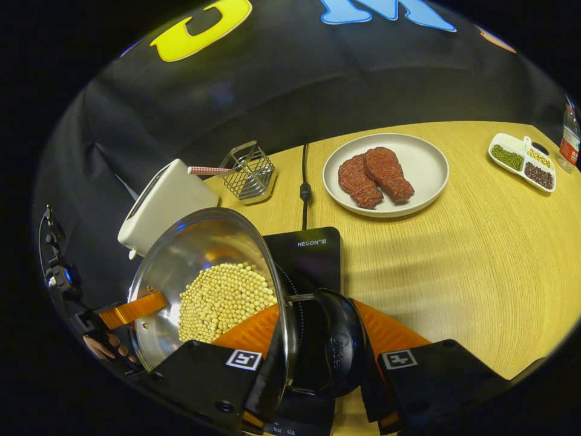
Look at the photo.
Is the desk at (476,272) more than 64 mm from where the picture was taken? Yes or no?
yes
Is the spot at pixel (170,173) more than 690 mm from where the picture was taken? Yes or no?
no
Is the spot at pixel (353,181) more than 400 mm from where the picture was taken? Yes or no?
no
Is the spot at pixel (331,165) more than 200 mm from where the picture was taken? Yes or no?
yes
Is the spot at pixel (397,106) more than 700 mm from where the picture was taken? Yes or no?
no
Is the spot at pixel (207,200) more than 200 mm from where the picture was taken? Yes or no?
yes
